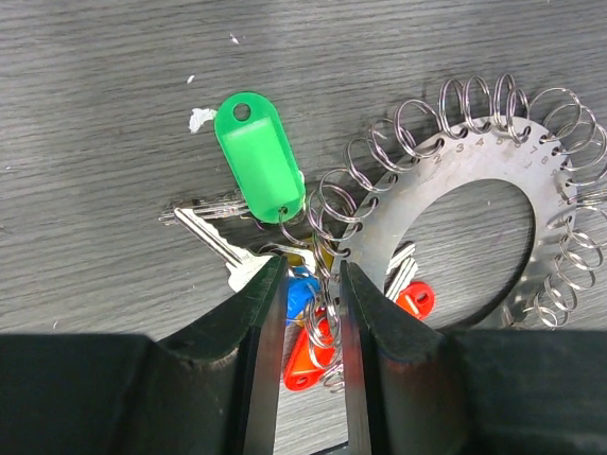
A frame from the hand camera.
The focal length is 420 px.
The distance between the lens and the spot at 260,377 is 8 centimeters.
The spot at 109,11 and the spot at 431,445 are 13 centimeters apart.
The distance between the lens and the spot at 559,255 is 22 centimeters.
Relative to the camera, the spot at 431,445 sits at a depth of 4 centimeters.
Looking through the camera, the spot at 483,138 is about 16 centimeters away.
From the lens, the spot at 109,11 is about 12 centimeters away.
